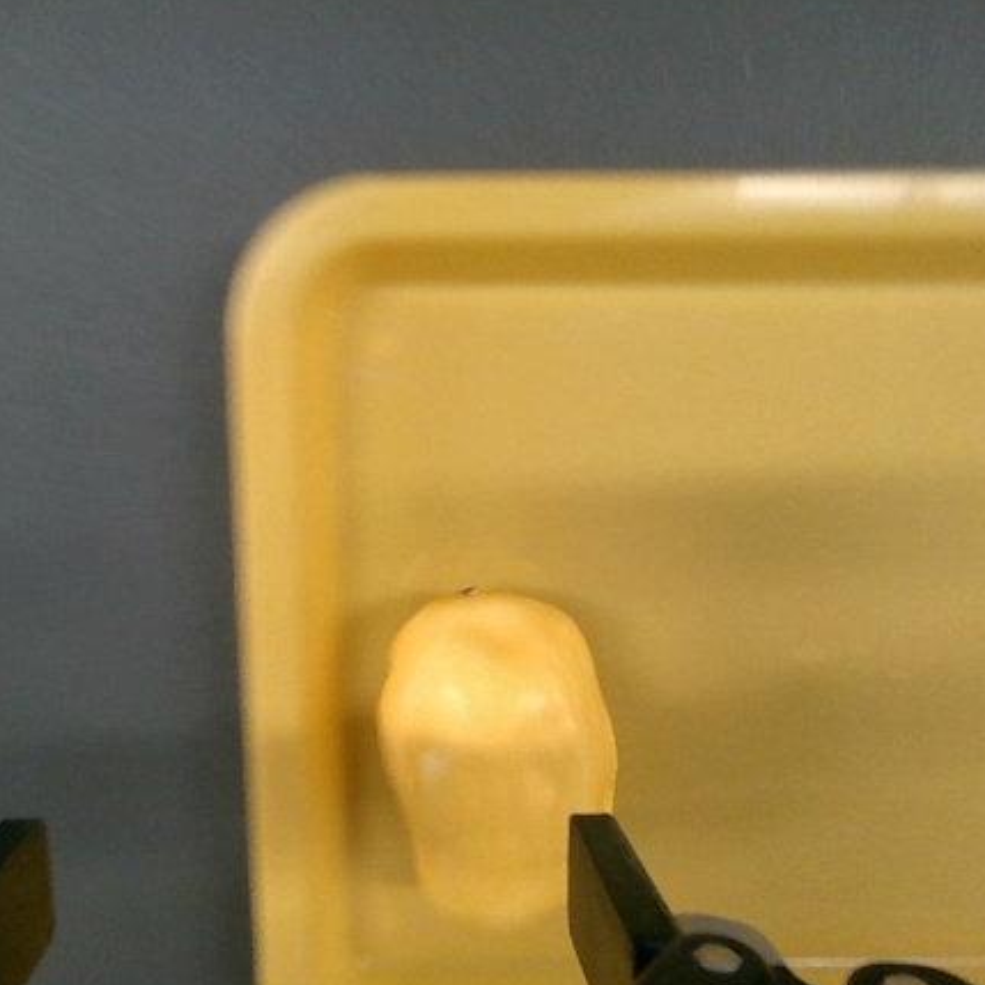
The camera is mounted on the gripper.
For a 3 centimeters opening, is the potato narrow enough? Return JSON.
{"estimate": false}
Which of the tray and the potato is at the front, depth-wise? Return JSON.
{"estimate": "potato"}
